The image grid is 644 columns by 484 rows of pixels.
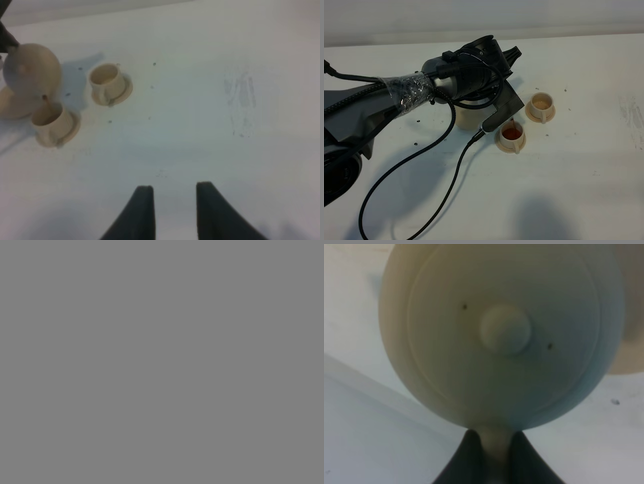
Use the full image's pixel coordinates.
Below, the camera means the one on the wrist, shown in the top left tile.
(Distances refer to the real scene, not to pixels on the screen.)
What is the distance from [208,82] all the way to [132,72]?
0.150 metres

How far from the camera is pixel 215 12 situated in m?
0.664

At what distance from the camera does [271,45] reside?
562mm

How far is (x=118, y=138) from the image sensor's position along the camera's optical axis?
0.483 meters

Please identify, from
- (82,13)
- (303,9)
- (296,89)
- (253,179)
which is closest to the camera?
(253,179)

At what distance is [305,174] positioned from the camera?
0.390m

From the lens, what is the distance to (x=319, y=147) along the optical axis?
0.411 meters

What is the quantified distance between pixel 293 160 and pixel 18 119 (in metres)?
0.460

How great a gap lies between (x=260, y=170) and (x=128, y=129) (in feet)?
0.690

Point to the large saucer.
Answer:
(10, 107)

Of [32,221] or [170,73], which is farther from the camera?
[170,73]

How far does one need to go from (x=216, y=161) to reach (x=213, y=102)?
4.52 inches

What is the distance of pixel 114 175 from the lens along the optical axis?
0.438m

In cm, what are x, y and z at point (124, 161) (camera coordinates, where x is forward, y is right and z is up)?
(45.1, -5.1, -5.9)

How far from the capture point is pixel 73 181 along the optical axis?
44.5cm

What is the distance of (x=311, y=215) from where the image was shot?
0.316 ft

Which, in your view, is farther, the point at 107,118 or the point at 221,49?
the point at 221,49

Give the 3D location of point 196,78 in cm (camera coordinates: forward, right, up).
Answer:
(54.1, 6.7, 7.9)
